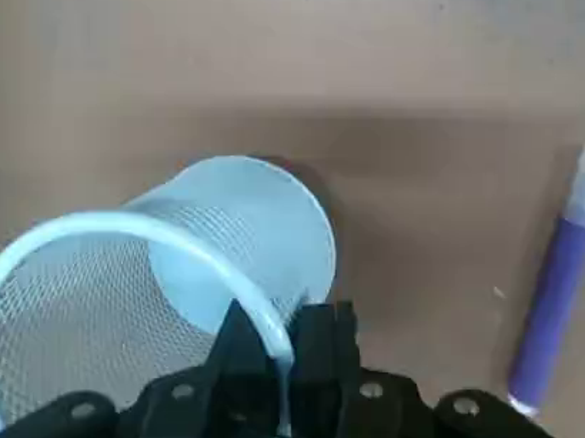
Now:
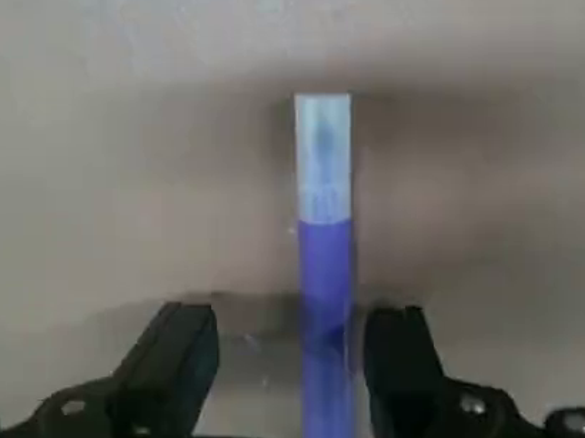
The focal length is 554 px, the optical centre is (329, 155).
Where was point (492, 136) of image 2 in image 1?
out of view
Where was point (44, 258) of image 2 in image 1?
[384, 211]
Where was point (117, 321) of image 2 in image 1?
[418, 262]
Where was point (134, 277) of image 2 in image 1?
[440, 235]
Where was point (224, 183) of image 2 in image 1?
[520, 187]
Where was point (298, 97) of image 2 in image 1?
out of view
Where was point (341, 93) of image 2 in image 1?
out of view
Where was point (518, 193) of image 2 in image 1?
out of view
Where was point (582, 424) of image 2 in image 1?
on the gripper
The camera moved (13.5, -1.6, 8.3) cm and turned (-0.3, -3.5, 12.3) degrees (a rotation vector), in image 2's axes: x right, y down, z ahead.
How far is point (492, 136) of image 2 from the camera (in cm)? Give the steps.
In image 1: out of view, so can't triangulate
Depth by eye: about 15.8 cm
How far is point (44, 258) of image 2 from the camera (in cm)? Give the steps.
In image 1: (384, 211)
Lens distortion: small
With the camera's turn undone = (384, 211) rotated by (0.3, 3.5, -12.3) degrees = (429, 192)
Parallax in x = 429 - 44 = 385 px
Pixels from centre = 429 - 329 = 100 px
Depth = (focal length * move right - pixels from centre * move ahead) / parallax = (554 * 13.5 - 100 * 8.3) / 385 = (7479 - 830) / 385 = 6649 / 385 = 17.3 cm
